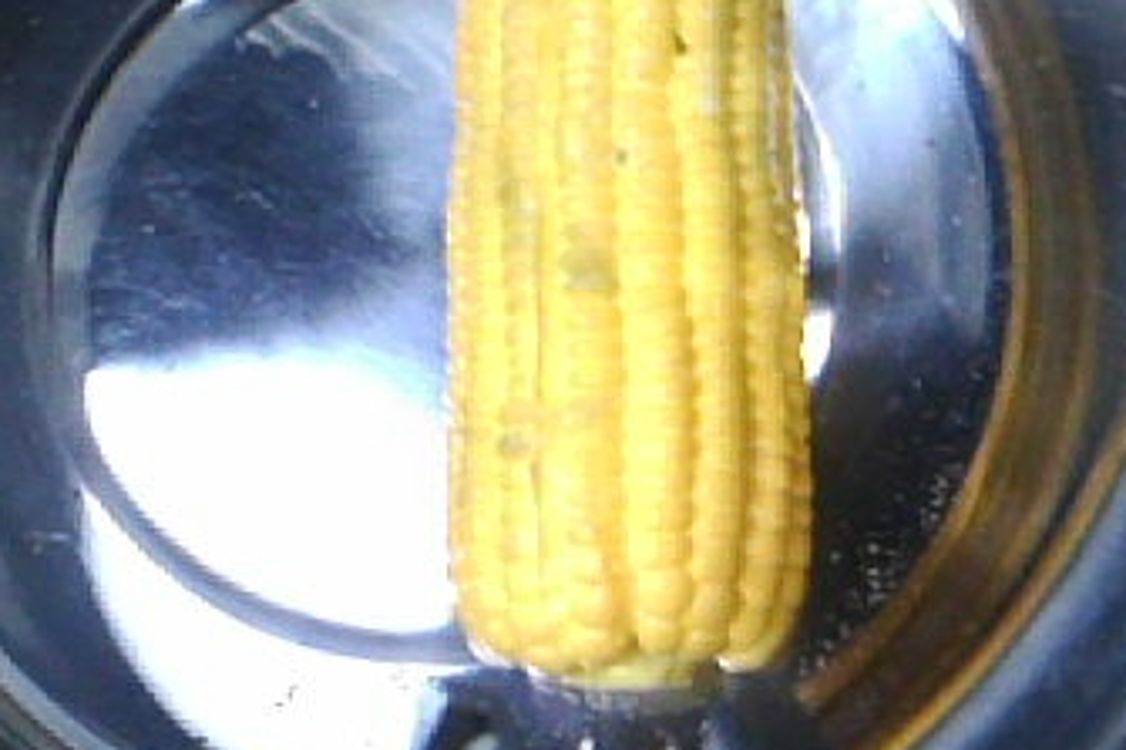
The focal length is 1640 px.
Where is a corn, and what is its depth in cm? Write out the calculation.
Pixel: (626, 220)
Endpoints: (457, 149), (790, 146)
Apparent span = √((790 - 457)² + (149 - 146)²) = 333 px
Actual span ≈ 4.4 cm
Distance = focal length · actual span / apparent span = 1640 · 4.4 / 333 = 21.7 cm
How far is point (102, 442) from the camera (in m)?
0.261
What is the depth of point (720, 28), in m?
0.213
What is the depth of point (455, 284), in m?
0.219
